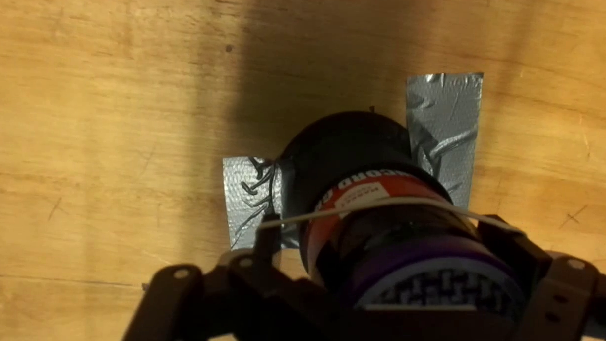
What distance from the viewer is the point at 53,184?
0.745ft

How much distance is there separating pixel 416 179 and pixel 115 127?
0.175 m

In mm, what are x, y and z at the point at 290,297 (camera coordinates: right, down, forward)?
(-3, 32, 90)

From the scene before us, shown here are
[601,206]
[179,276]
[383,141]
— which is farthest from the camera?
[601,206]

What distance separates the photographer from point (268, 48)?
213mm

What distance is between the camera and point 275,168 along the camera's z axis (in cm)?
23.3

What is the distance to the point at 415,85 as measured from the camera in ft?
0.740

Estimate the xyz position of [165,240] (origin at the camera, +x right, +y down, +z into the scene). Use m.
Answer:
(-0.091, 0.047, 0.244)

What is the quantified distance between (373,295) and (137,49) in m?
0.185

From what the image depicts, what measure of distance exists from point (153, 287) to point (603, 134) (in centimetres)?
29.2

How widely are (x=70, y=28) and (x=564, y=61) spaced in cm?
29.4

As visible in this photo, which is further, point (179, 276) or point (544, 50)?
point (544, 50)

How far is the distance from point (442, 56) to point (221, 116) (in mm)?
140

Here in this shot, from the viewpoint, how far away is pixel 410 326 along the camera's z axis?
89mm

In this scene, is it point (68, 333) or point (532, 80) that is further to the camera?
point (68, 333)

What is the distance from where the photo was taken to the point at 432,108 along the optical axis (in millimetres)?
230

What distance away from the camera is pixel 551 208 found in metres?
0.260

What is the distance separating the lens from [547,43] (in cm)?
22.4

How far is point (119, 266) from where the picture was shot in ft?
0.811

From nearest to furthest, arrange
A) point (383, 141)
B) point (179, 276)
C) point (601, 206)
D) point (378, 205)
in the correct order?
1. point (179, 276)
2. point (378, 205)
3. point (383, 141)
4. point (601, 206)

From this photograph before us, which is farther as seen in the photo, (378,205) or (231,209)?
(231,209)

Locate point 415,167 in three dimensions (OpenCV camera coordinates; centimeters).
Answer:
(5.3, -0.1, 17.2)

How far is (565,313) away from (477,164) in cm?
17.5
